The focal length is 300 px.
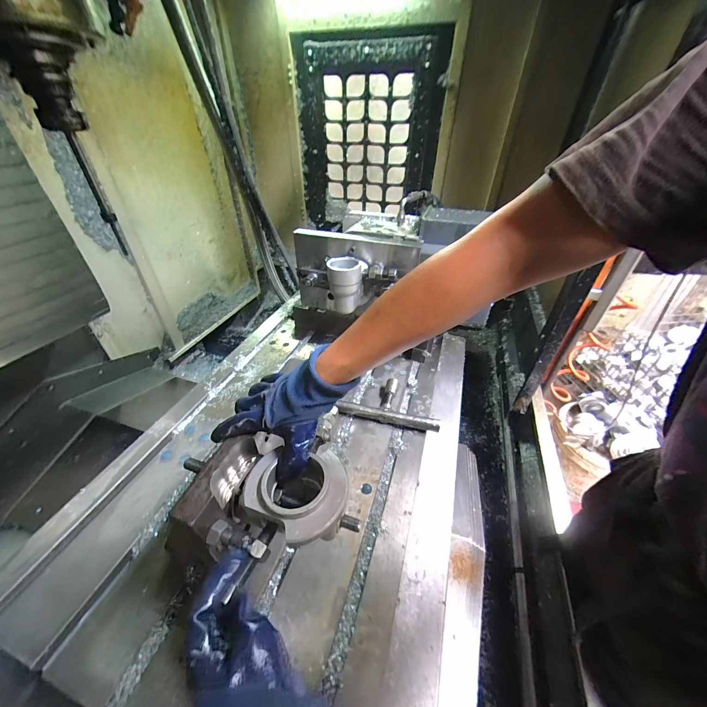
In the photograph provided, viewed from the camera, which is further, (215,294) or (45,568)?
(215,294)

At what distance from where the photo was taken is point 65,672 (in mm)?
343

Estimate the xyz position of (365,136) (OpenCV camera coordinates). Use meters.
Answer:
(0.046, -0.843, 1.151)

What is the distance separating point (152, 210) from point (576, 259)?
135.9 centimetres

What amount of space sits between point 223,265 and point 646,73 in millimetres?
1593

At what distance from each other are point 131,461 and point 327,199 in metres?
1.24

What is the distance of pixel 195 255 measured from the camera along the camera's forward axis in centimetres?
133.3

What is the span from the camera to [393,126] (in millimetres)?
1143

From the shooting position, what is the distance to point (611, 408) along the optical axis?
970mm

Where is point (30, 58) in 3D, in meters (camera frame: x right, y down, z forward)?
(-0.352, -0.321, 0.324)

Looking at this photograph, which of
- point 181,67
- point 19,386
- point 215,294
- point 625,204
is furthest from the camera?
point 215,294

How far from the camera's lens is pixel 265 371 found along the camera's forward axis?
2.419ft

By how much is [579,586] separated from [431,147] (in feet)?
4.80

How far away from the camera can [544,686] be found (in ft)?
1.74

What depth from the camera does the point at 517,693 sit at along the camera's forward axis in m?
0.60

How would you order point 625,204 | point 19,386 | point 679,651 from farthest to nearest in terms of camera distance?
point 19,386, point 679,651, point 625,204

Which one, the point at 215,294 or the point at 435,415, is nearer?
the point at 435,415

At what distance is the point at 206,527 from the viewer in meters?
0.32

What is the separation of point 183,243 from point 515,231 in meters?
1.39

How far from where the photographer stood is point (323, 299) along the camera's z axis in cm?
75.7

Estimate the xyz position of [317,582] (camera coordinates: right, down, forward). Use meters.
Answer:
(-0.050, 0.323, 0.418)

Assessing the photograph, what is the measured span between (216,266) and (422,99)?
1120 millimetres

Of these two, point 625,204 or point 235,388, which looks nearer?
point 625,204
